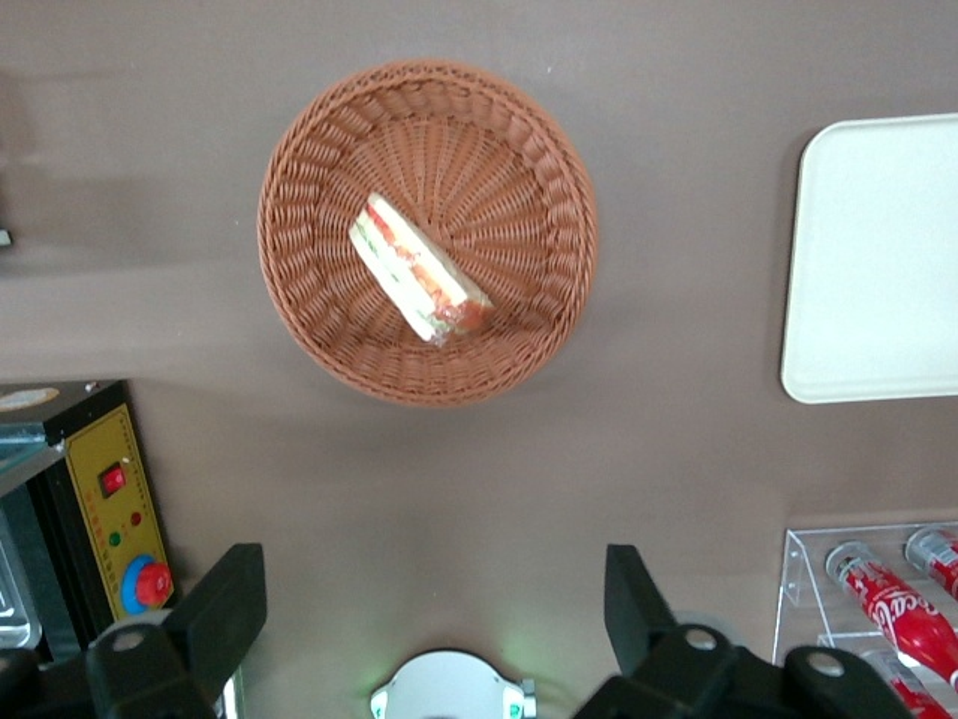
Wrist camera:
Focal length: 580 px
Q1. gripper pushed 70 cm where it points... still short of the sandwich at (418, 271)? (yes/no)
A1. no

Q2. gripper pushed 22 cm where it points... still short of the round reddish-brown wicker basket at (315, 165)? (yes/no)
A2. yes

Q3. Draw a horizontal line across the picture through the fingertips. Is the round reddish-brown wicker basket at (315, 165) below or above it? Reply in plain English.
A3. In the picture, the round reddish-brown wicker basket at (315, 165) is above the fingertips.

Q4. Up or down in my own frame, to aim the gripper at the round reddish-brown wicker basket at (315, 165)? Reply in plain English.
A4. For pointing at the round reddish-brown wicker basket at (315, 165), the required vertical shift in the gripper frame is up.

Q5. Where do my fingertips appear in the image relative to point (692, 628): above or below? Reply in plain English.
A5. The fingertips appear above point (692, 628) in the image.

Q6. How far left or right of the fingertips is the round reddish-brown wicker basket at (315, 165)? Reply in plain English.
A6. For the fingers to line up with the round reddish-brown wicker basket at (315, 165), the hand should shift 5.2 in to the left.

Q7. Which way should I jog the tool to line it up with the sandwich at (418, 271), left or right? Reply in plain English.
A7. The side of the gripper that the sandwich at (418, 271) is on is the left.

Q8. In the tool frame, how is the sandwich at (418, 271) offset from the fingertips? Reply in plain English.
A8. In gripper coordinates, the offset from the fingertips to the sandwich at (418, 271) is 1.5 in to the left, 3.0 in up and 12.3 in forward.

